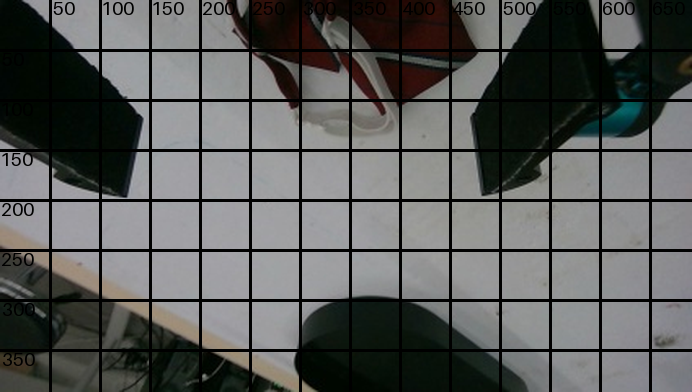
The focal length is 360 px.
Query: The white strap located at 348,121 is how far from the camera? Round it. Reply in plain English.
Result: It's 20cm away.
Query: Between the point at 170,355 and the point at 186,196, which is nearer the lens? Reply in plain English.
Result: The point at 186,196, by the look of it.
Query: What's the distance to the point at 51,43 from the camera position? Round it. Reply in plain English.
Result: It's roughly 7cm from the lens.
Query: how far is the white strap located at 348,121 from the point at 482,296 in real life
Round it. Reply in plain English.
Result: Estimated: 20cm.
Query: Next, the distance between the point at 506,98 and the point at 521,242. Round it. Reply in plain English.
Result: Estimated: 22cm.
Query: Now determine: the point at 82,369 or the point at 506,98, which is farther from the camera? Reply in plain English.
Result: The point at 82,369 lies farther out.
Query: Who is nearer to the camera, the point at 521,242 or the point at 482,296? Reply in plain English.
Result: The point at 521,242 is closer.
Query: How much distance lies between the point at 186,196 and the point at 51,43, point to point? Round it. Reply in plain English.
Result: Somewhere around 21cm.
